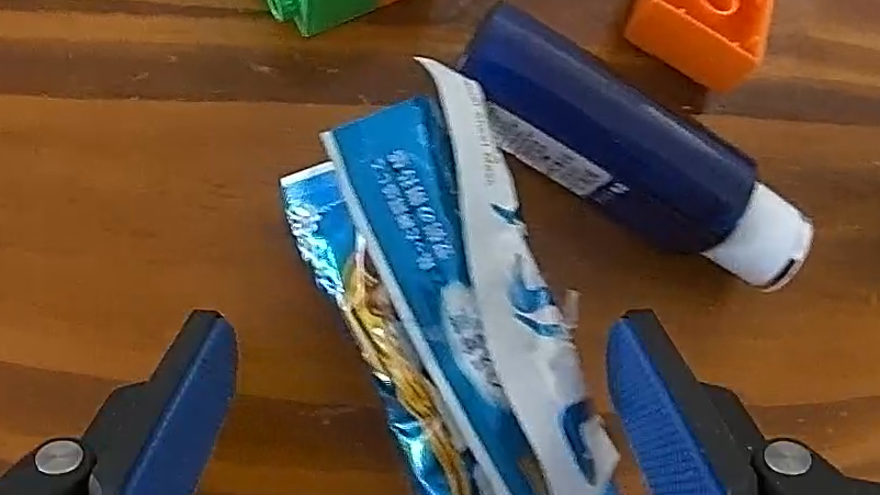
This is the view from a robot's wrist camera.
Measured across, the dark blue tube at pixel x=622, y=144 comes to 2.5 cm.
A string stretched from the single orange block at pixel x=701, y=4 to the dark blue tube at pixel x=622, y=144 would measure 4.9 cm.
